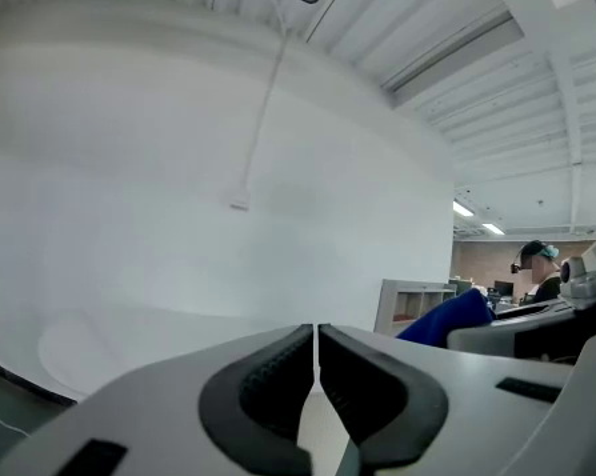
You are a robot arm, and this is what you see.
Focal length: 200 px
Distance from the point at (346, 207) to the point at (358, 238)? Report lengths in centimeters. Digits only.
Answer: 19.0
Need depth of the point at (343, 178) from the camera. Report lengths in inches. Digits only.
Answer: 42.0
